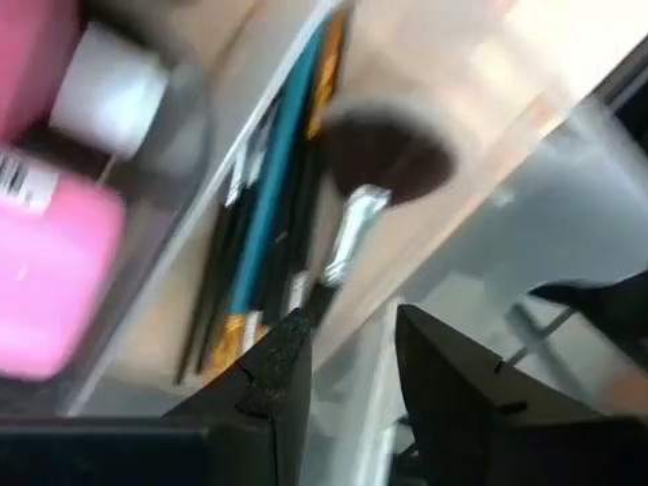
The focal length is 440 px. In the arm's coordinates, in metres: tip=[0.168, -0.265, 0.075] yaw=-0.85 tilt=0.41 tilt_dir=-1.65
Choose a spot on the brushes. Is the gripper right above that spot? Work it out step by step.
Brushes: pixel (270, 215)
Spot straight below the gripper: (284, 184)
Offset right in the image ≈ -0.007 m
Offset up in the image ≈ -0.012 m
Image right, in the arm's axes = (cos(yaw), sin(yaw)) = (cos(-0.85), sin(-0.85)) = (0.660, -0.751)
Image up, in the arm's axes = (-sin(yaw), cos(yaw)) = (0.751, 0.660)
Move = offset right × image right + offset up × image up = -0.007 × (0.660, -0.751) + (-0.012) × (0.751, 0.660) = (-0.014, -0.003) m
Target = tip + move = (0.168, -0.265) + (-0.014, -0.003) = (0.154, -0.268) m
Length of the move = √((-0.014)² + (-0.003)²) = 0.014 m
Lined up (within 0.02 m)? 0.014 < 0.02, so yes
